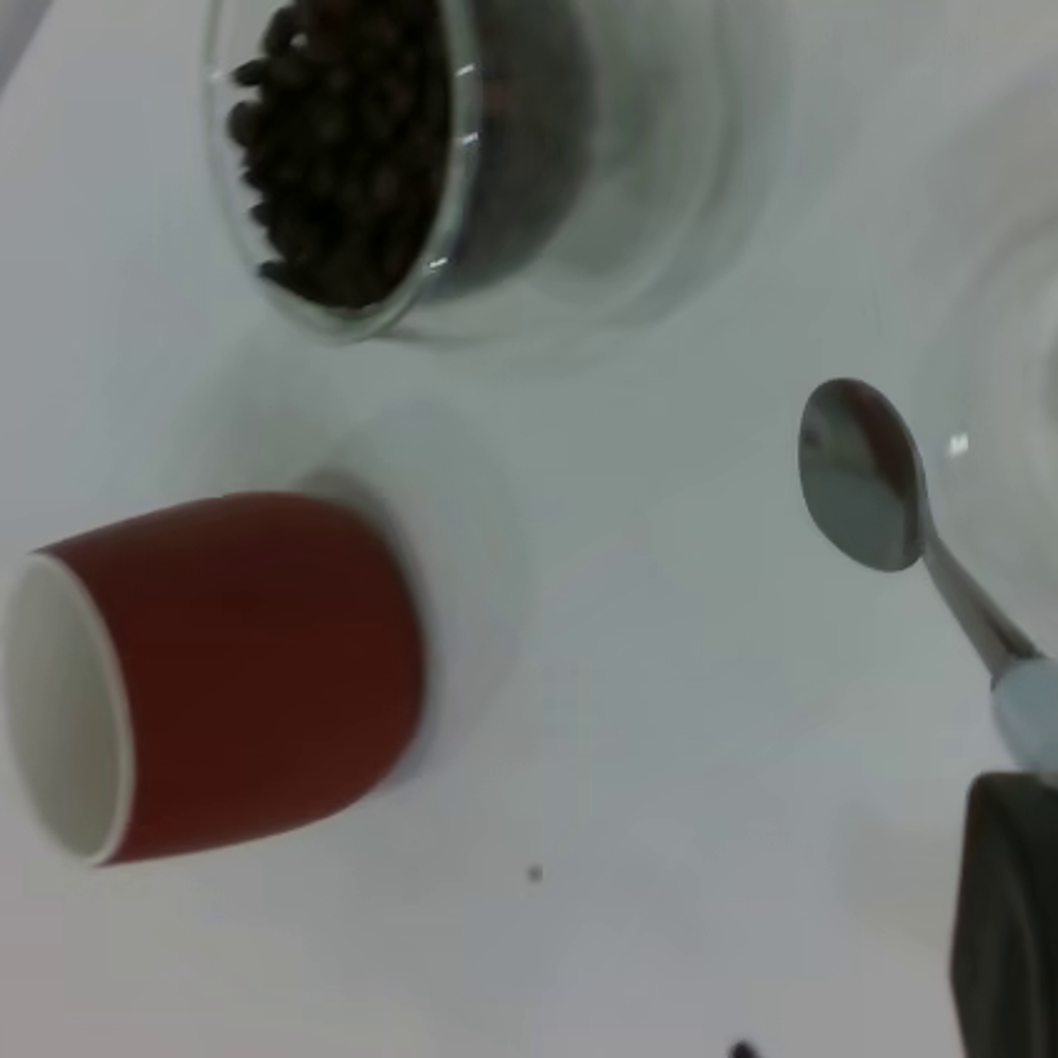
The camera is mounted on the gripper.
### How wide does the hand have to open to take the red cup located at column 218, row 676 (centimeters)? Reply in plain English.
To fit around the red cup located at column 218, row 676, the fingers should spread 11.2 centimeters.

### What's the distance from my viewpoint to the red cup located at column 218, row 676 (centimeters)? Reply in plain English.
The estimated depth of the red cup located at column 218, row 676 from the camera is 36.8 centimeters.

